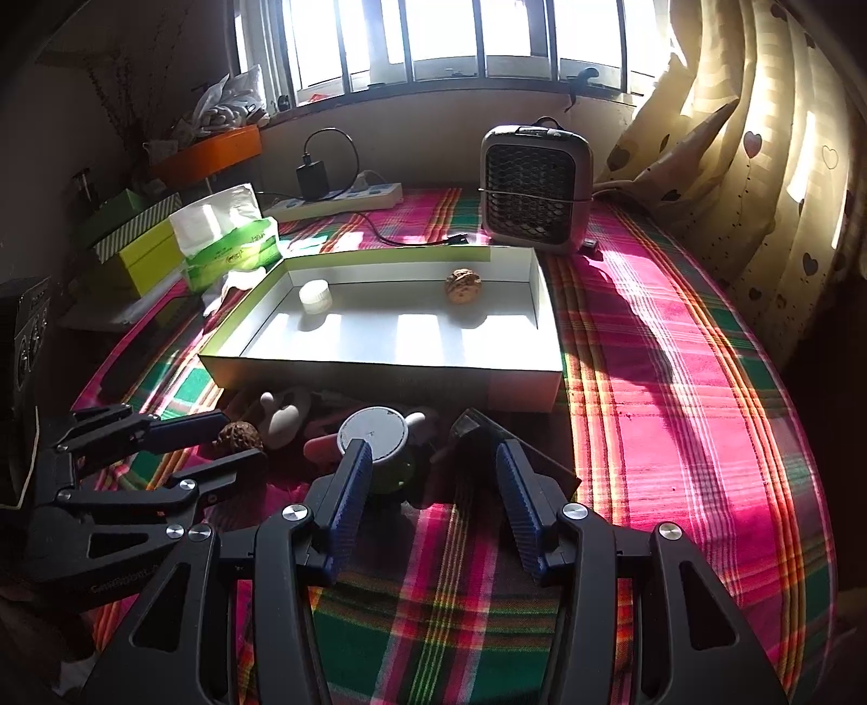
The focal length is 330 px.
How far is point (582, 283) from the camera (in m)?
0.283
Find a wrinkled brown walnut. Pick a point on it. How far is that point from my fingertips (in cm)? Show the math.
Where the fingertips would meet: pixel (433, 456), depth: about 12.9 cm
Wrinkled brown walnut: pixel (461, 284), depth: about 25.5 cm
Forward = object depth - fingertip depth = 25.5 - 12.9 = 12.6 cm
Right of the fingertips: about 2.3 cm
Down from the fingertips: about -9.8 cm
Total distance = sqrt(forward^2 + right^2 + down^2) = sqrt(12.6^2 + 2.3^2 + (-9.8)^2) = 16.1 cm
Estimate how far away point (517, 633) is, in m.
0.104
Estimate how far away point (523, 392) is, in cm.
17.1
